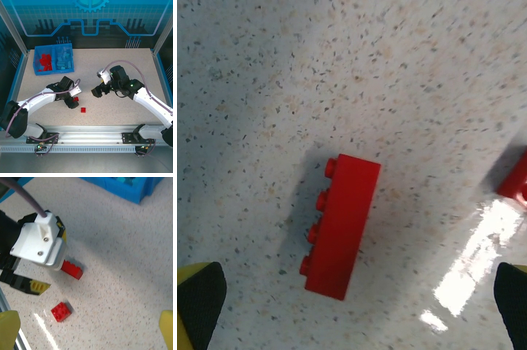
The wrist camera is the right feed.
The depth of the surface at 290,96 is 15.4 cm.
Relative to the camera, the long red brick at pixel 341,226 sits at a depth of 13.1 cm.
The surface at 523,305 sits 7.7 cm from the camera.
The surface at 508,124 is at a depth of 14.6 cm.
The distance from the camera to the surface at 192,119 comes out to 15.9 cm.
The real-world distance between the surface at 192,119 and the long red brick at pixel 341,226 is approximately 10.5 cm.
